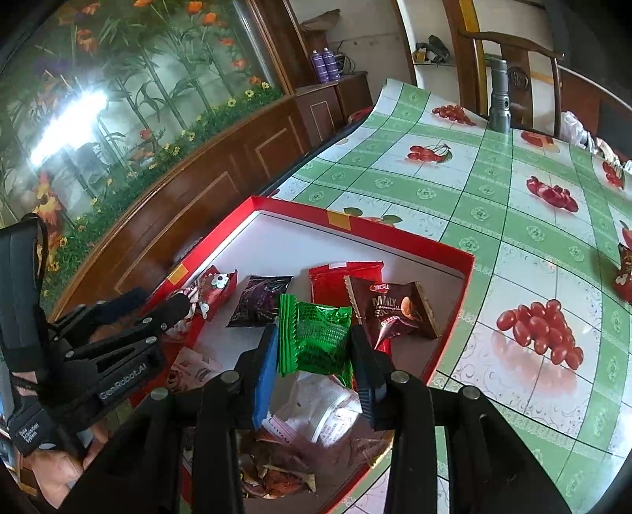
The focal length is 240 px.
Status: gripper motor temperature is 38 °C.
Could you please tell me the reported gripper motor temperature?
38 °C

How much more distant than the green wrapped snack seen at (316, 340) is the tablecloth seen at (514, 190)?
10.7 cm

Nearer to camera: the plain red packet seen at (336, 277), or the brown almond packet seen at (395, 312)?
The brown almond packet

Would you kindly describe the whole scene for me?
A gripper reaches over a red-edged box with a pale interior, which holds several wrapped snacks in different colours. The box rests on a green-and-white checked tablecloth printed with red fruit. Wooden furniture, a chair and a panel with a floral design can be seen in the background.

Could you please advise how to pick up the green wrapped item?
Grip it gently to avoid crushing it.

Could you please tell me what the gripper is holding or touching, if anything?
It seems to be at the green packet.

